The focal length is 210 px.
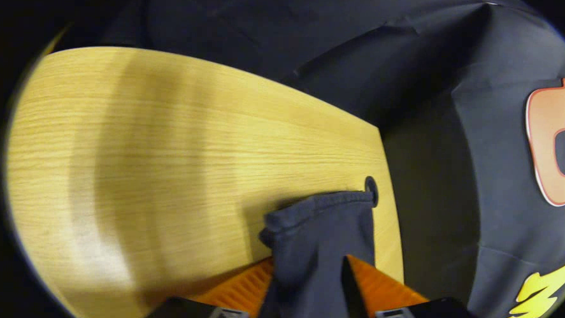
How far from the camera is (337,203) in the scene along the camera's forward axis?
18.9 cm

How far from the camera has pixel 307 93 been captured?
50.4cm

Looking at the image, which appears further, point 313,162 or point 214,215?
point 313,162

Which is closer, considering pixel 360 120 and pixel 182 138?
pixel 182 138

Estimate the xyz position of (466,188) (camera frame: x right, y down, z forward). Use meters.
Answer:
(0.321, 0.052, 0.247)

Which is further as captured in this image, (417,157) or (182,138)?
(417,157)

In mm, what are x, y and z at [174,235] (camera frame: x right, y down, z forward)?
(-63, 46, 96)

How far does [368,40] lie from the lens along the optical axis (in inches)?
13.89

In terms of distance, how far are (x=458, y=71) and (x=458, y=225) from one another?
0.347 metres

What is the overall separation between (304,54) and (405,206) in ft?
1.456

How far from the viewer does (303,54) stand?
41.7 centimetres

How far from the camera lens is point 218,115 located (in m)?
0.142

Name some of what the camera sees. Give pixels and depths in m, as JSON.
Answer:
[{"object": "dark denim jeans", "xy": [319, 251], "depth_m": 0.149}, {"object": "pale wooden table", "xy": [153, 155], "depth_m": 0.102}, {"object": "hemmed cuff", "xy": [319, 205], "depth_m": 0.168}]

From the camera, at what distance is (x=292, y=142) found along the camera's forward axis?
0.625 feet

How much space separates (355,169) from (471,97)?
0.947 ft

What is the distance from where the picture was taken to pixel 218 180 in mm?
127

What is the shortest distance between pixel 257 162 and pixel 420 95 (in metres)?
0.372

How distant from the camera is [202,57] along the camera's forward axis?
16.83 inches
